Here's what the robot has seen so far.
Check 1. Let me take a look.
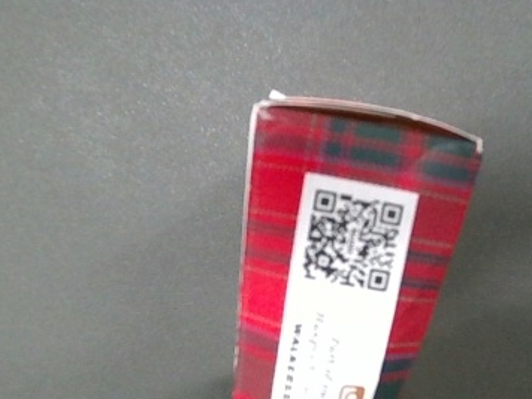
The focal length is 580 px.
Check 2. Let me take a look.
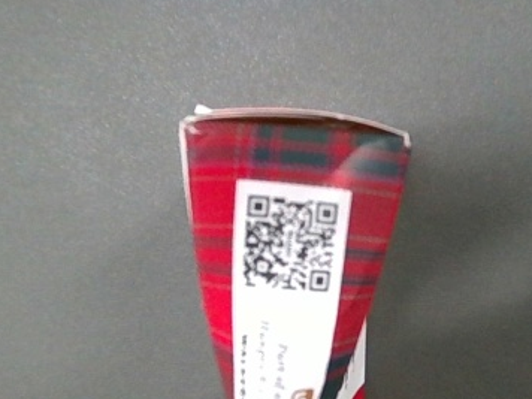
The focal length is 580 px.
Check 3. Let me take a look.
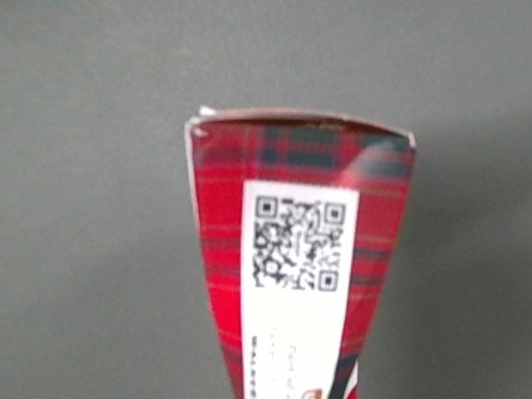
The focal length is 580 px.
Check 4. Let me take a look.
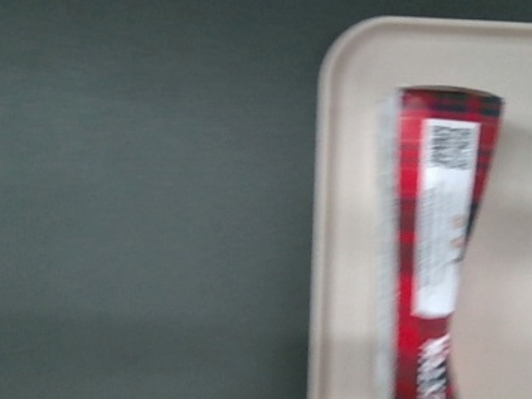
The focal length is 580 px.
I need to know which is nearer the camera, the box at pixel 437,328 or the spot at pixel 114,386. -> box at pixel 437,328
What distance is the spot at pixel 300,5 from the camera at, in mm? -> 315
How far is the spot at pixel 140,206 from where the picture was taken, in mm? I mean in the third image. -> 347
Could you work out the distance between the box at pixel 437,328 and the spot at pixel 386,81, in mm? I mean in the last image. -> 150
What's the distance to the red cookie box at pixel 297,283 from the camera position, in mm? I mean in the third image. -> 104
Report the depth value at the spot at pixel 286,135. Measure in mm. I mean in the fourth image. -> 323
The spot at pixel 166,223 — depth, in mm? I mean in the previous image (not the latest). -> 347
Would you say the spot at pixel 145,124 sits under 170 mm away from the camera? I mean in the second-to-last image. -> no
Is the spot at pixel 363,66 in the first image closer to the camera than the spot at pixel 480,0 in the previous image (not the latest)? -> yes
